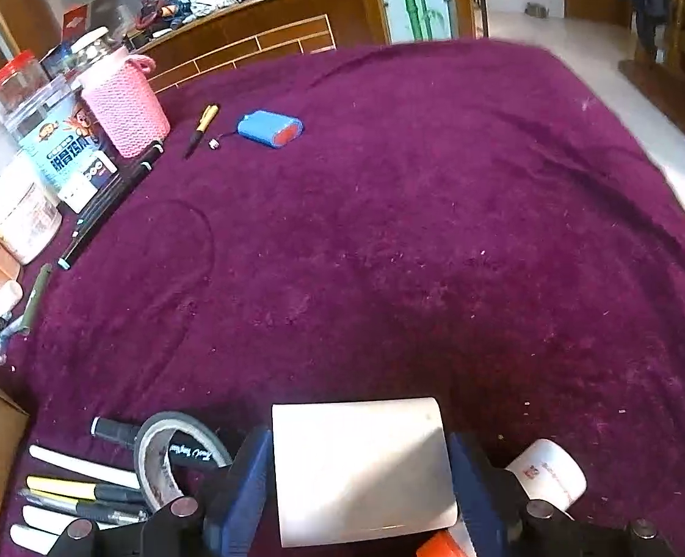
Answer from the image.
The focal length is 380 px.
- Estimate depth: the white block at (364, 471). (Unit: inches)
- 4.4 in
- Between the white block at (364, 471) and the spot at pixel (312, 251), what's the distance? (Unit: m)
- 0.144 m
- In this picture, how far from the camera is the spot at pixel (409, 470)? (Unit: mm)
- 113 mm
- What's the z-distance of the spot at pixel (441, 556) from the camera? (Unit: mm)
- 99 mm
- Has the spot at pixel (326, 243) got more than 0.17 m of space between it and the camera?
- Yes
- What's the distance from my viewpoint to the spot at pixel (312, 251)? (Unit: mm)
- 229 mm
